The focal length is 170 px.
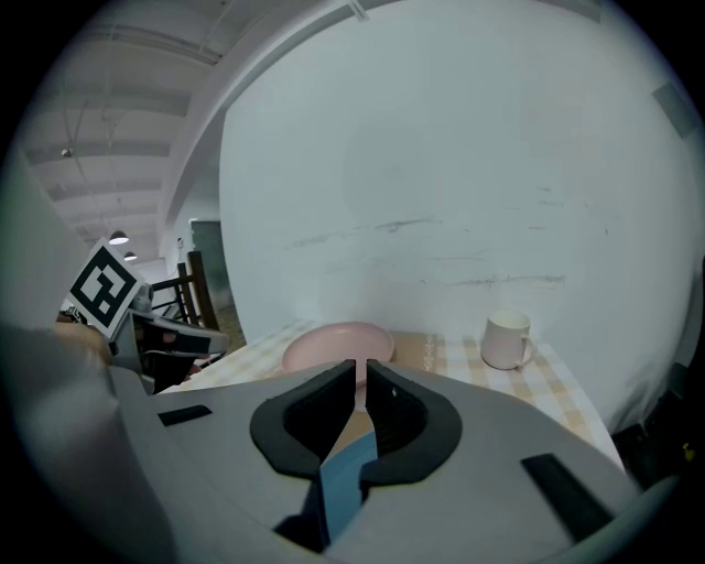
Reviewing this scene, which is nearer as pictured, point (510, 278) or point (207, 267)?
point (510, 278)

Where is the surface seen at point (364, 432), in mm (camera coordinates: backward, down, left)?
(-183, 211, -8)

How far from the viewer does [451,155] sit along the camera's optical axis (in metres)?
0.303

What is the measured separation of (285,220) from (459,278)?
581mm

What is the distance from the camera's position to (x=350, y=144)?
1.300ft

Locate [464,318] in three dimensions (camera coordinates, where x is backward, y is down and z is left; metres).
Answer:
(-0.366, 0.096, -0.261)

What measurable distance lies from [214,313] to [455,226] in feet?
7.805

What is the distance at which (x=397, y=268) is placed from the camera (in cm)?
41.9

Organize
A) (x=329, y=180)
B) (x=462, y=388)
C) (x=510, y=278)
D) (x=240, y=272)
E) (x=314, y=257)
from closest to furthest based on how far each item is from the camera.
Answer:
1. (x=462, y=388)
2. (x=510, y=278)
3. (x=329, y=180)
4. (x=314, y=257)
5. (x=240, y=272)

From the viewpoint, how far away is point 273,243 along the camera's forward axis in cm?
61.0

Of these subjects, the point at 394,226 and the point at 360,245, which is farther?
the point at 360,245

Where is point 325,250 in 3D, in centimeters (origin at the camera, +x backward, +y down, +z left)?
(-50.6, -9.2, 10.2)

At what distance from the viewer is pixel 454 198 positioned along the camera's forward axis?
1.070 ft

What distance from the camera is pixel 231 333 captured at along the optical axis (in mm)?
2507

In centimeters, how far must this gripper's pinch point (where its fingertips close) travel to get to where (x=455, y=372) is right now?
27.1

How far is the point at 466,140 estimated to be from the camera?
0.908ft

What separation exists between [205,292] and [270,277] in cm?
164.9

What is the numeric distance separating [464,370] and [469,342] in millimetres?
102

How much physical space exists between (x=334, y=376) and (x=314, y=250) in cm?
48.4

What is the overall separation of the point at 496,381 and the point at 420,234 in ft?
1.125

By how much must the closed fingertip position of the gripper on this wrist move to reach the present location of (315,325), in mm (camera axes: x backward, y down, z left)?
(-446, 104, 141)

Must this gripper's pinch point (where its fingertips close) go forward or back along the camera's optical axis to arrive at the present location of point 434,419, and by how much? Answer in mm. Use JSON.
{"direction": "back", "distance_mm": 60}

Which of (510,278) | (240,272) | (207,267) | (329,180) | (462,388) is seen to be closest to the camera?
(462,388)

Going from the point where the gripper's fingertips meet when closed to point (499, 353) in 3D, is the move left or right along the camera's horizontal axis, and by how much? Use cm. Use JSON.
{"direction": "right", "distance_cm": 26.0}

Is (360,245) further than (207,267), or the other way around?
(207,267)

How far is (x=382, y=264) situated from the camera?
1.427ft

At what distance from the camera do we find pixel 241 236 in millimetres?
712
